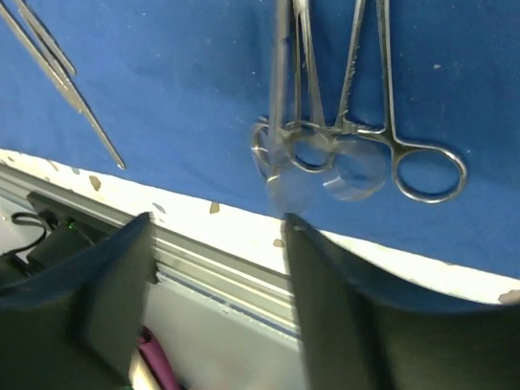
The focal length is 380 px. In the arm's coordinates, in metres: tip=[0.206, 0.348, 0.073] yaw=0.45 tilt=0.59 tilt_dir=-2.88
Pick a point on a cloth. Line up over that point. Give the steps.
Cloth: pixel (168, 43)
Going straight down, the gripper lands at: (283, 144)
Offset right in the image ≈ -0.065 m
Offset up in the image ≈ 0.036 m
Image right, in the arm's axes = (cos(yaw), sin(yaw)) = (cos(0.45), sin(0.45)) = (0.900, 0.435)
Image up, in the arm's axes = (-sin(yaw), cos(yaw)) = (-0.435, 0.900)
Move = offset right × image right + offset up × image up = -0.065 × (0.900, 0.435) + 0.036 × (-0.435, 0.900) = (-0.074, 0.004) m
New position = tip + move = (0.206, 0.348) + (-0.074, 0.004) = (0.132, 0.352) m
Distance to move = √((-0.074)² + 0.004²) = 0.074 m
Lined up before the move (within 0.02 m)? 0.074 ≥ 0.02, so no
